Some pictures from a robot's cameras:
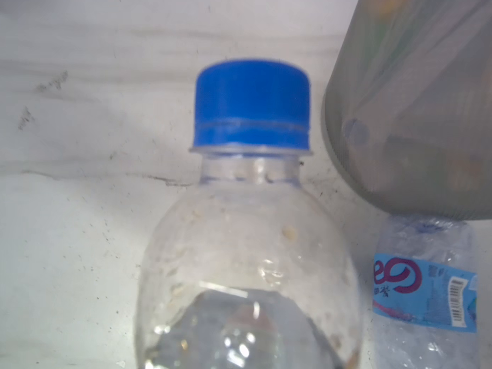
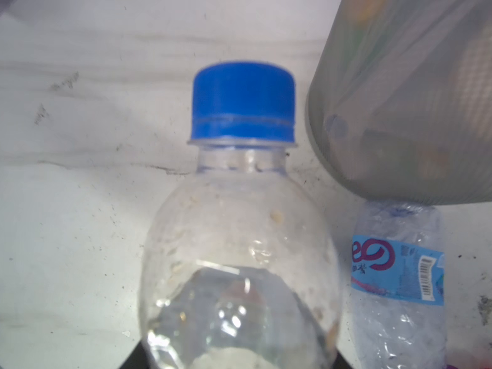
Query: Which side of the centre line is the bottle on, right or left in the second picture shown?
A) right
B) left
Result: A)
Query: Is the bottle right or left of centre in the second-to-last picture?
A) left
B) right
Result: B)
